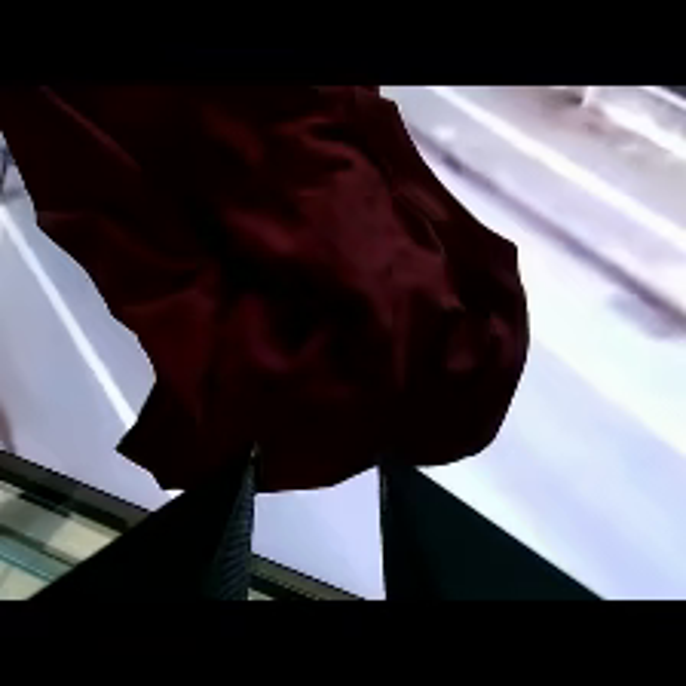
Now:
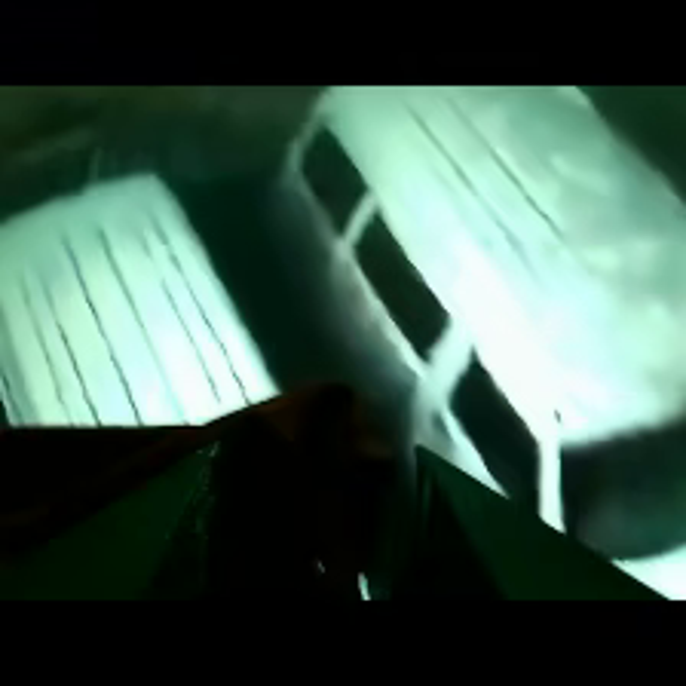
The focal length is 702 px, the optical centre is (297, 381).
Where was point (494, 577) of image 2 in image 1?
on the gripper
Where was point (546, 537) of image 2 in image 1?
on the gripper
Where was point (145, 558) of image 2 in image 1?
on the gripper
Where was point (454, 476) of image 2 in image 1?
on the gripper
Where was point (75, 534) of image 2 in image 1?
on the gripper
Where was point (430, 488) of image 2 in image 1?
on the gripper
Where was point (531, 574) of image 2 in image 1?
on the gripper
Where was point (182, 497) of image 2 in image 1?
on the gripper
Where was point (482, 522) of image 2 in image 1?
on the gripper
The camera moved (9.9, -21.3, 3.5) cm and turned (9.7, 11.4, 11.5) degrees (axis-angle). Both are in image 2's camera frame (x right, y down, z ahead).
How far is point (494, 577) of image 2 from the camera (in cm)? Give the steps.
Match in image 1: it moves with the camera, so can't triangulate
Estimated depth ~ 11.4 cm
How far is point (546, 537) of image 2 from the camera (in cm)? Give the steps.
Match in image 1: it moves with the camera, so can't triangulate
Estimated depth ~ 11.9 cm
